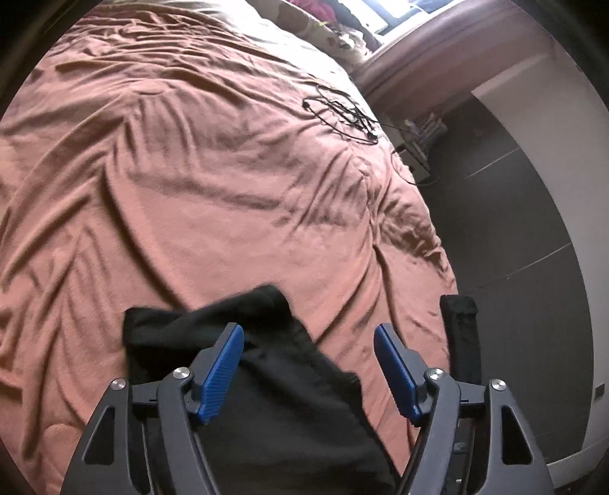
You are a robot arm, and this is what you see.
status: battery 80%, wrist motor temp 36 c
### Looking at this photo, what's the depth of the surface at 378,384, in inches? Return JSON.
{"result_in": 10.0}

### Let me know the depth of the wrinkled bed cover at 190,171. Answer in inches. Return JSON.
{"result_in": 7.9}

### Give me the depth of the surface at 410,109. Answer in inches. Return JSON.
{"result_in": 48.1}

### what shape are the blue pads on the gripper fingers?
they're long and narrow, roughly rectangular with rounded tips.

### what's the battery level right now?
the battery is at 80%.

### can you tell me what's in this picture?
it shows a gripper with two fingers over a bed with a wrinkled pinkish cover, with some black cloth near the gripper and a tangled dark cable farther back.

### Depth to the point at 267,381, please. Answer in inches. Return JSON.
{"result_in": 6.0}

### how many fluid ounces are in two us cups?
two us cups is 16 fluid ounces.

